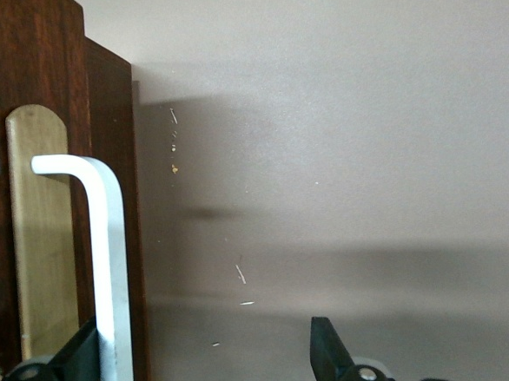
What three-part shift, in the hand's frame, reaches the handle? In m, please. 0.044 to the left; 0.075 up; 0.029 back
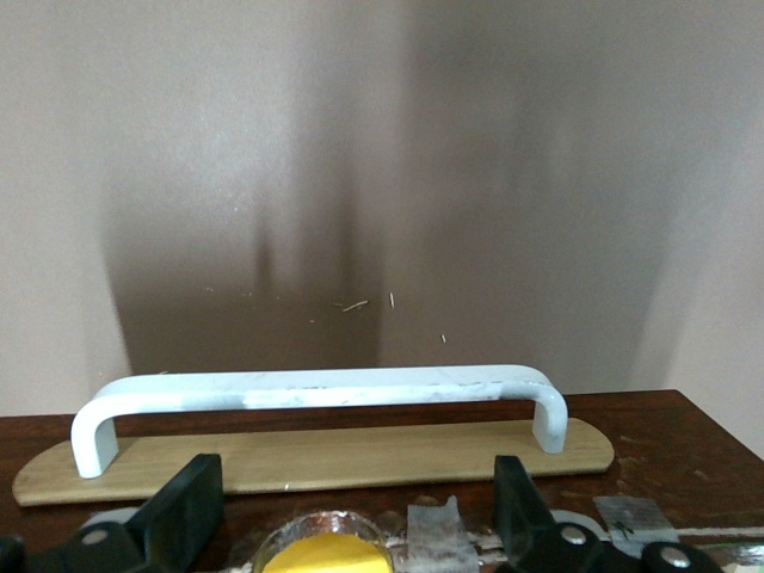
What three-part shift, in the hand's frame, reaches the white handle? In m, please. 0.024 to the right; 0.031 up; 0.005 back
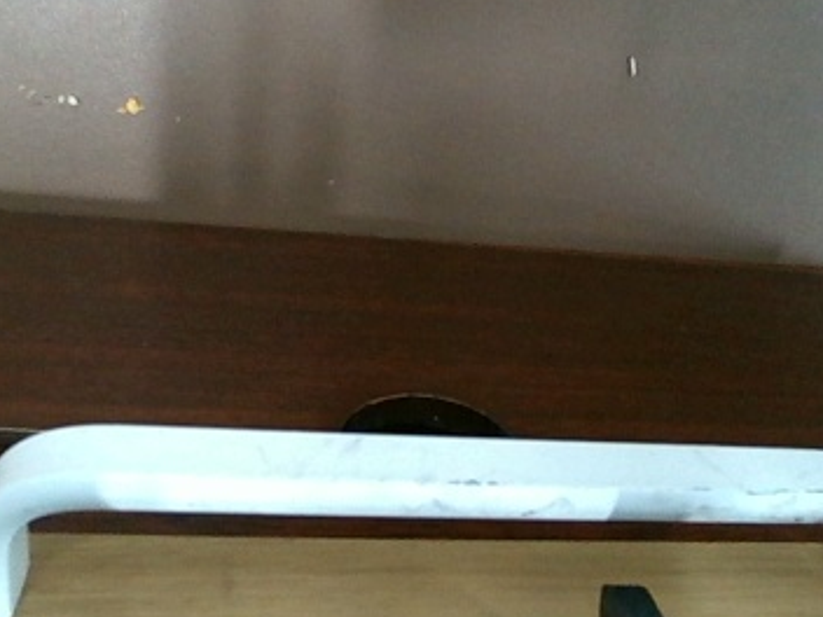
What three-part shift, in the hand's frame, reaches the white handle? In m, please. 0.036 to the left; 0.035 up; 0.027 back
